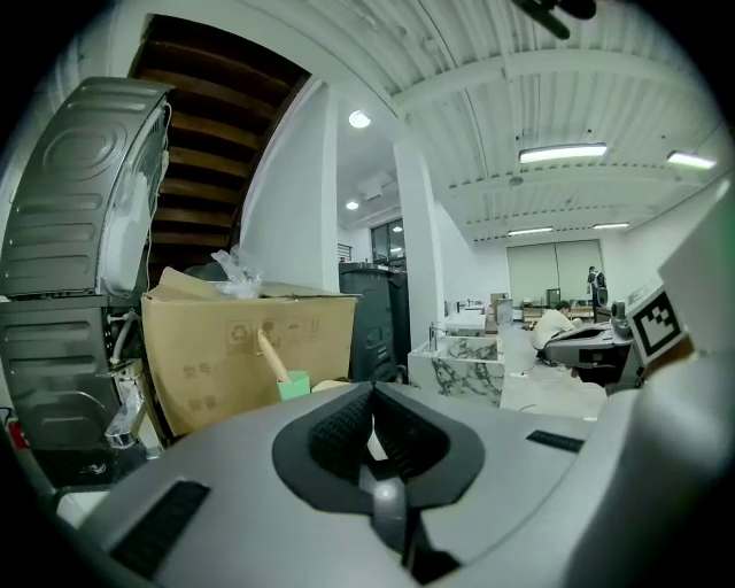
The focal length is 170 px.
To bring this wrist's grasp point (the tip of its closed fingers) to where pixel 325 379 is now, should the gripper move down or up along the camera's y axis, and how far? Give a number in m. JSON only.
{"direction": "down", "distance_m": 0.197}

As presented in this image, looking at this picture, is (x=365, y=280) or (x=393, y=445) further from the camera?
(x=365, y=280)

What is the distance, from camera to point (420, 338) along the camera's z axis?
1354 millimetres

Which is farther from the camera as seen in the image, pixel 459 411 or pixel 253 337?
pixel 253 337

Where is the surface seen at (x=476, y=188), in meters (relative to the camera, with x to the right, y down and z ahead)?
(1.720, -1.742, 2.297)

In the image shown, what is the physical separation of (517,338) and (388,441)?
4.577 meters

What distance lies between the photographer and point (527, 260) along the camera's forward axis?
13.197 ft

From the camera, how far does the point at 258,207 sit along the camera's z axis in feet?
4.606

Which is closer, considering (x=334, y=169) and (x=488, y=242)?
(x=334, y=169)

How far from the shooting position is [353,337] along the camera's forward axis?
102.5cm

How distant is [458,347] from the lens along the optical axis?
1068 millimetres

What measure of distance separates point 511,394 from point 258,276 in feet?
7.494

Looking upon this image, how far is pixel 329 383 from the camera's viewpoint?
43.8cm

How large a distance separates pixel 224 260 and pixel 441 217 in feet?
17.840

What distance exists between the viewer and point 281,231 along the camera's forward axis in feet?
3.332

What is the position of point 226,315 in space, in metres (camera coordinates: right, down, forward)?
(-0.273, 0.037, 0.276)

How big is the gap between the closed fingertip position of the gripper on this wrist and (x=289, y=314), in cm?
32.9

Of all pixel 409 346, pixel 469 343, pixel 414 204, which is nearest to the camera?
pixel 469 343

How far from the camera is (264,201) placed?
1301 mm

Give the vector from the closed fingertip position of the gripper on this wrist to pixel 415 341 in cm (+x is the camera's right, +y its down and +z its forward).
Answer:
(36.6, 32.4, 127.3)

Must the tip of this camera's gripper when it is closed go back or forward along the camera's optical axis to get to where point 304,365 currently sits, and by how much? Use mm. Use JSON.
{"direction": "forward", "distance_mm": 310}

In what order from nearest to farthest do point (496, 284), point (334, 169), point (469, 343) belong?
point (334, 169), point (469, 343), point (496, 284)

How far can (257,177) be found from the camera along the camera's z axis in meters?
1.553

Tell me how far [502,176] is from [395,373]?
10.488 feet

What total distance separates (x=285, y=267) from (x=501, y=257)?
18.153 feet

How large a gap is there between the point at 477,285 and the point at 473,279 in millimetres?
214

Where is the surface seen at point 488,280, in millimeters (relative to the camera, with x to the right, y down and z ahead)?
(3492, -451, 4524)
